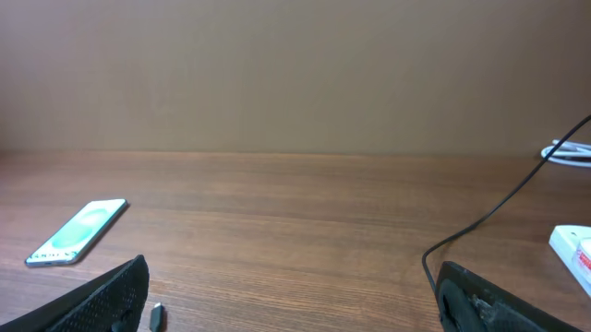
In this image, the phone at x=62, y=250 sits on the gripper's left.
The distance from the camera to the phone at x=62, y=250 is three hundred ninety-three millimetres.
